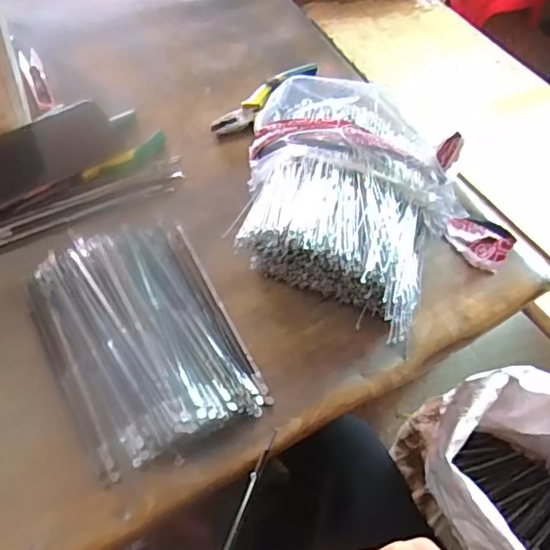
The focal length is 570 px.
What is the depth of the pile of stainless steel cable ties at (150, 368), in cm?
44.7
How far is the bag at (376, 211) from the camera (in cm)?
51.8
